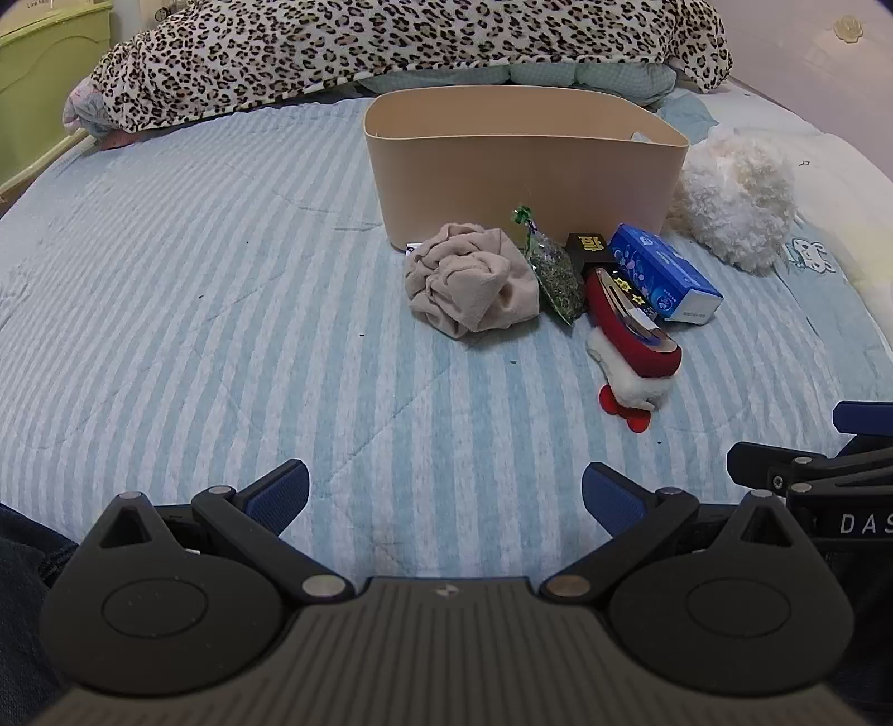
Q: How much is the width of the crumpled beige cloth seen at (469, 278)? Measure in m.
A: 0.090 meters
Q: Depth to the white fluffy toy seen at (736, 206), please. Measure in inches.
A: 13.1 inches
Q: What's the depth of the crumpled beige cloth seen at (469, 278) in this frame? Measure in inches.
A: 9.8 inches
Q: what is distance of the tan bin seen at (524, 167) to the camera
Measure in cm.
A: 29.5 centimeters
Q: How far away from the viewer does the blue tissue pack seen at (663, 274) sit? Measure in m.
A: 0.288 meters
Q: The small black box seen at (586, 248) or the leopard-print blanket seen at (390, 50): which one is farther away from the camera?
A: the leopard-print blanket
